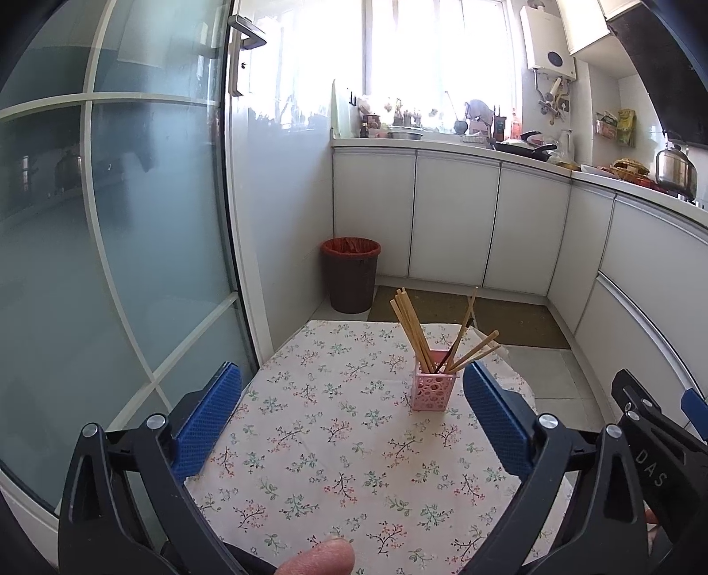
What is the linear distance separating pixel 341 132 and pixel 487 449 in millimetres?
1374

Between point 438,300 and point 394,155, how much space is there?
75.8 cm

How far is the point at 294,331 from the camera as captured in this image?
3.599 ft

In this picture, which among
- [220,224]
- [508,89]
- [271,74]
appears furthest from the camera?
[508,89]

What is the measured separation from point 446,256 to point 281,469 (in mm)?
1203

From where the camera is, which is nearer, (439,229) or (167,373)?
(167,373)

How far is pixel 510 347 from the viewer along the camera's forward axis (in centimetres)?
101.9

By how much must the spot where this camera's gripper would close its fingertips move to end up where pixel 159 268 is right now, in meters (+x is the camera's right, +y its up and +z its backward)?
(-0.272, 0.064, -0.182)

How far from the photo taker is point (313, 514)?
0.967 ft

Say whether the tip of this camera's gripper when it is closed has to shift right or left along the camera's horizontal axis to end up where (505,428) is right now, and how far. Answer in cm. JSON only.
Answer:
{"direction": "right", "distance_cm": 5.1}

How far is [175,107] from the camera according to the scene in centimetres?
26.2

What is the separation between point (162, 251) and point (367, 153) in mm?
1095

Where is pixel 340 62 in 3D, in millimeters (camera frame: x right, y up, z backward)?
(-73, 1184, -1065)

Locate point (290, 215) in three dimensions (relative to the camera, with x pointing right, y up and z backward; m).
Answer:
(-0.225, 0.259, -0.928)

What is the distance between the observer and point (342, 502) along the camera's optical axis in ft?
1.040

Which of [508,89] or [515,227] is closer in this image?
[515,227]

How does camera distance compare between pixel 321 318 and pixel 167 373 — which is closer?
pixel 167 373

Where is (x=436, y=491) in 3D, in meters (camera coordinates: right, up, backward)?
(0.128, -0.317, -0.327)

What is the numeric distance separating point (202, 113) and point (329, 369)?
0.566 meters

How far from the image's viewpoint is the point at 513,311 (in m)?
1.260

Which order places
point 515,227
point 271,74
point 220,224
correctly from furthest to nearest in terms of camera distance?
point 515,227 → point 271,74 → point 220,224

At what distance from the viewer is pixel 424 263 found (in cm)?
136.0

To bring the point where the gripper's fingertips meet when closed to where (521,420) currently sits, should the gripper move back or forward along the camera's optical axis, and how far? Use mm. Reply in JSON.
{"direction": "back", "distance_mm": 61}

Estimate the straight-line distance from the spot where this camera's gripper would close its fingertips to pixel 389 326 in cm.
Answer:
60.0

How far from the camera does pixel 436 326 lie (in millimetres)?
706

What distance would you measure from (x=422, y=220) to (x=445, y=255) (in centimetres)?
21.4

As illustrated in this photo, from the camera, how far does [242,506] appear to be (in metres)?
0.289
